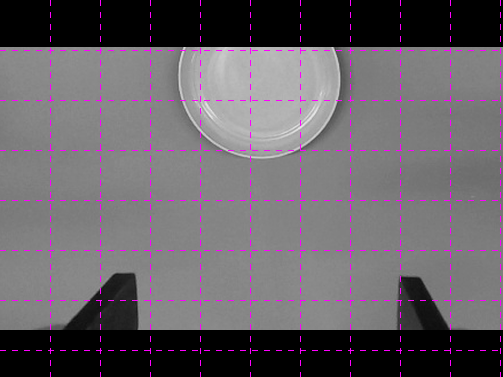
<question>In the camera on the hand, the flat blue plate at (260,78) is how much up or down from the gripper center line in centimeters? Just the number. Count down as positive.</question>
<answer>-7</answer>
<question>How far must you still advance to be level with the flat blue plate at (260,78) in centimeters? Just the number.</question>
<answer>41</answer>
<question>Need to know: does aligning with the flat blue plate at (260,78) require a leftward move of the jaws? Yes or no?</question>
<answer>Yes.</answer>
